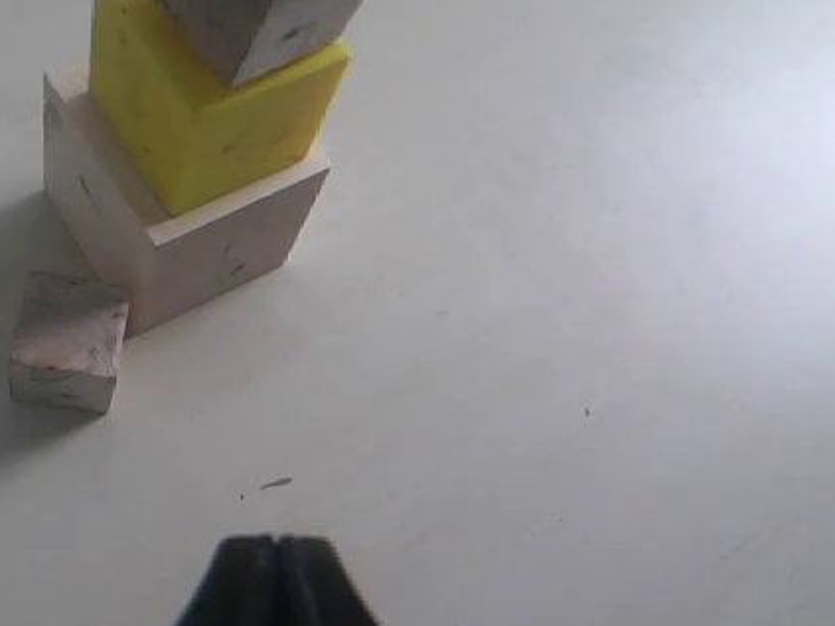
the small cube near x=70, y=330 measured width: 38mm
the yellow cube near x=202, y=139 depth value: 306mm
